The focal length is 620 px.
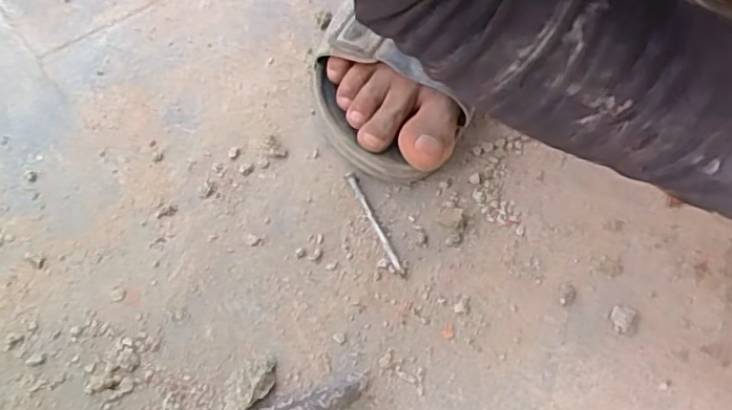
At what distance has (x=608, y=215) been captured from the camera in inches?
14.71

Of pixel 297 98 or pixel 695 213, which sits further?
pixel 297 98

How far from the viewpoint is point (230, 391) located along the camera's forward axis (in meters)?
0.306

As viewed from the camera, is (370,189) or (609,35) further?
(370,189)

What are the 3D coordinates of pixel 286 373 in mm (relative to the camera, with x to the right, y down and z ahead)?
(-41, 88, 320)

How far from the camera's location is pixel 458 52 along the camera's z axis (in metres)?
0.230

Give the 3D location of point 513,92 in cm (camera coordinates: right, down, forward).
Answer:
(5.5, -4.2, 23.4)

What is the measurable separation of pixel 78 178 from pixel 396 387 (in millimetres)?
229

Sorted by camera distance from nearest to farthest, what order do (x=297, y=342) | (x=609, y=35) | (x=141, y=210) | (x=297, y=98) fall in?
1. (x=609, y=35)
2. (x=297, y=342)
3. (x=141, y=210)
4. (x=297, y=98)

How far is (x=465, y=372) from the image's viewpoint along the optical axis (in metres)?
0.323

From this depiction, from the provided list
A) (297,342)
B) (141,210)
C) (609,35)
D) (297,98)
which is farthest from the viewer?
(297,98)

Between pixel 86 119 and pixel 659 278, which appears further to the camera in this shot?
pixel 86 119

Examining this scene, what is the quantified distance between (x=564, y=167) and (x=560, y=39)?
186mm

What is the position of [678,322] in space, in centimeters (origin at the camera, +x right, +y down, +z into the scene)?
(17.3, 6.5, 33.9)

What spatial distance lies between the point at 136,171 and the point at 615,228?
0.293 m

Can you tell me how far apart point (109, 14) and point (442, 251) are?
298mm

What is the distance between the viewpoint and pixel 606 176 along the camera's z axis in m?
0.387

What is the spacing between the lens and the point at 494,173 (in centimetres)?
38.7

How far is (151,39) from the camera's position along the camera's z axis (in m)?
0.444

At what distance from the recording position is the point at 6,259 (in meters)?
0.352

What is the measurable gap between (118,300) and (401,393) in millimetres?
161

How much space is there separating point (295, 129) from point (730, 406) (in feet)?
0.961

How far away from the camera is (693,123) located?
0.220 metres
